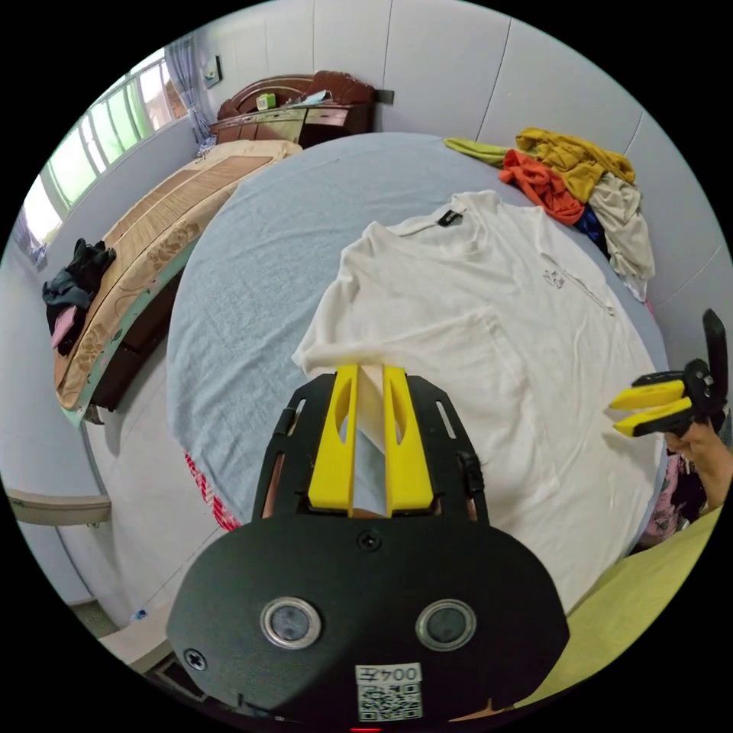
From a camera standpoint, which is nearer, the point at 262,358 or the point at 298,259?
the point at 262,358

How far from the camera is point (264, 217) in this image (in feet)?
1.198

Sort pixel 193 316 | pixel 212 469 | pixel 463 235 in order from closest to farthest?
pixel 212 469 < pixel 193 316 < pixel 463 235

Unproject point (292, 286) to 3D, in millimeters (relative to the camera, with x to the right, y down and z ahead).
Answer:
(-123, -139, 312)

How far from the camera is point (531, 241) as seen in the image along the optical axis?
38.5 cm

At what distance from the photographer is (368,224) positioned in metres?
0.362

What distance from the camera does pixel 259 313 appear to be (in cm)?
29.7

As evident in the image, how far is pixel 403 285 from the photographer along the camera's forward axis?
0.313 meters

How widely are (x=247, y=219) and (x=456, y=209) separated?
1.564 ft

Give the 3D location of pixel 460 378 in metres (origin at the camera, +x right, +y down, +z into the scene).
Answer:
(0.122, 0.005, 0.277)

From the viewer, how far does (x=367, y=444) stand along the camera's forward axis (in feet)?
0.824

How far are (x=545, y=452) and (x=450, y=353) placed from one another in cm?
21.7

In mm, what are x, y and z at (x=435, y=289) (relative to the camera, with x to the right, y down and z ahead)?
(103, -134, 315)

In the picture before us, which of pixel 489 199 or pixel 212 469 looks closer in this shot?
pixel 212 469

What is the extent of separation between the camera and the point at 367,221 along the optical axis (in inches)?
14.37

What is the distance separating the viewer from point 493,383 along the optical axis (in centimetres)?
27.7

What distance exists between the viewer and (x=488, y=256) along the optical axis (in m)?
0.351

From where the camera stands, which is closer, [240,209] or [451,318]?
[451,318]

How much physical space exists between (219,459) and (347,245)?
15.50 inches

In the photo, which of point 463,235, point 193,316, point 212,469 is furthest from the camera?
point 463,235

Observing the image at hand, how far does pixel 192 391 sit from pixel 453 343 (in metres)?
0.391

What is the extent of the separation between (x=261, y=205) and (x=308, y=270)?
0.952 ft

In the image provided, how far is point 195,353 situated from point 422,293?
0.370 metres
